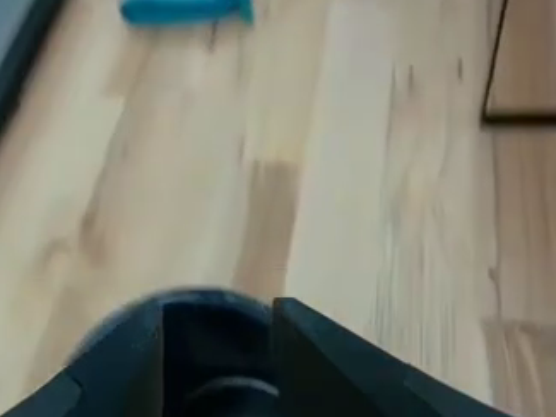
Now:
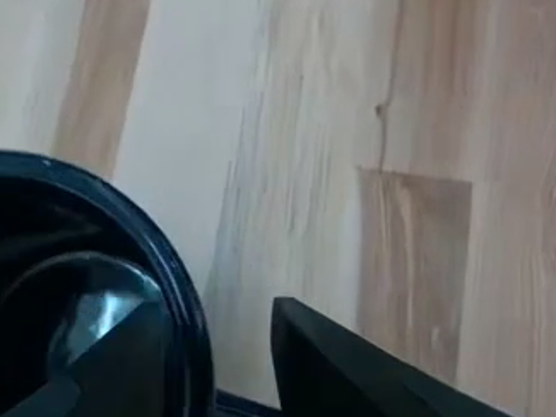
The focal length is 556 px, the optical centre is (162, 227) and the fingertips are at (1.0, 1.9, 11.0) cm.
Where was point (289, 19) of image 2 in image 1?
[407, 209]
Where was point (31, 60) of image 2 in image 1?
[209, 243]
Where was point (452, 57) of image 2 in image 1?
[547, 231]
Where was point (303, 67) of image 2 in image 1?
[423, 245]
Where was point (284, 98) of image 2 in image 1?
[410, 268]
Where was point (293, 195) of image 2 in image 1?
[426, 342]
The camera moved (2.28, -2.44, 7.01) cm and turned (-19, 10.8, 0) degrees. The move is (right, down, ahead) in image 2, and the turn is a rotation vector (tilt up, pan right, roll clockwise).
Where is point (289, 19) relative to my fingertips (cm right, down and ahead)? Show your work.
Match in image 1: (407, 209)
Lens distortion: small, but the shift is too small to rely on once the turn is undone
Depth ~ 22.2 cm
Right of the camera = (x - centre x) * depth / focal length = (289 - 162) * 22.2 / 556 = 5.1 cm
Down from the camera = (y - centre y) * depth / focal length = (19 - 227) * 22.2 / 556 = -8.3 cm
From the fingertips = (right, down, depth) - fingertips = (5.1, -8.3, 22.2) - (1.0, 1.9, 11.0) = (4.1, -10.2, 11.2) cm
Between the fingers? no
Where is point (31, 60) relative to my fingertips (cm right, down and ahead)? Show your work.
Match in image 1: (209, 243)
Lens distortion: small
Without the rotation = (209, 243) rotated by (19, -10.8, 0) degrees = (103, 53)
Shift in x = 103 - 31 = 72 px
Pixels from centre = 103 - 162 = -59 px
Depth = (focal length * move right - pixels from centre * move ahead) / shift = (556 * 2.28 - (-59) * 7.01) / 72 = (1267.68 - (-413.59)) / 72 = 1681.27 / 72 = 23.4 cm
Right of the camera = (x - centre x) * depth / focal length = (31 - 162) * 23.4 / 556 = -5.5 cm
Down from the camera = (y - centre y) * depth / focal length = (60 - 227) * 23.4 / 556 = -7.0 cm
From the fingertips = (right, down, depth) - fingertips = (-5.5, -7.0, 23.4) - (1.0, 1.9, 11.0) = (-6.5, -8.9, 12.4) cm
Between the fingers? no
